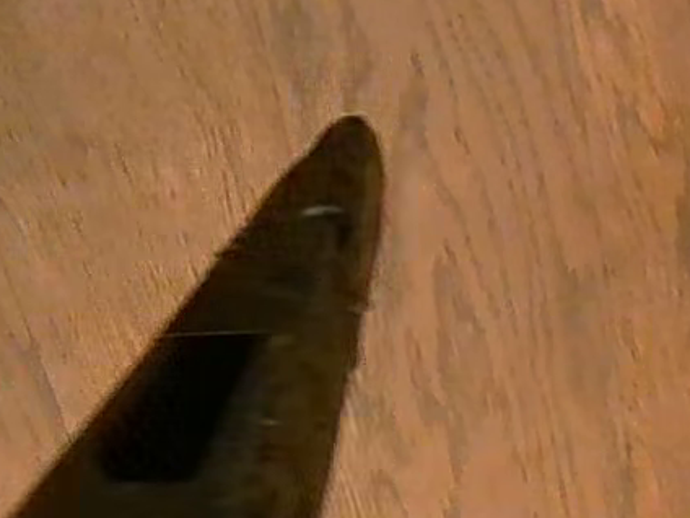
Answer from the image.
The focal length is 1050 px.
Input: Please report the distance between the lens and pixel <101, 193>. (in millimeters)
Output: ~484 millimeters
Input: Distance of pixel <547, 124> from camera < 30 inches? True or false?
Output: true
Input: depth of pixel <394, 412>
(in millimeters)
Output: ~526 millimeters
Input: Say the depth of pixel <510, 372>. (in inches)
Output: ~20.3 inches
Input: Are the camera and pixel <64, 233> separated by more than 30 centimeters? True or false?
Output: true
